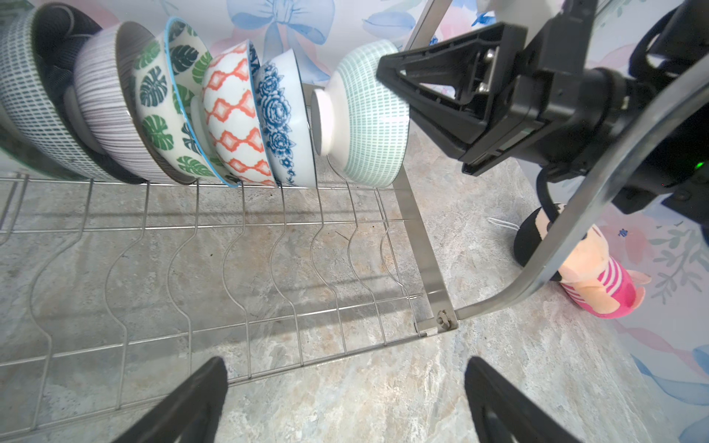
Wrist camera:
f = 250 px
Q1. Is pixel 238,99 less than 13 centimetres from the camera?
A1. No.

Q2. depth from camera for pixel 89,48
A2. 15.8 centimetres.

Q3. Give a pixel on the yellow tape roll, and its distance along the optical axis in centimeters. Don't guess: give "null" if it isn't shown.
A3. null

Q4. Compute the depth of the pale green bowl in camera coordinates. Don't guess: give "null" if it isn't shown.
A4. 18.0 centimetres.

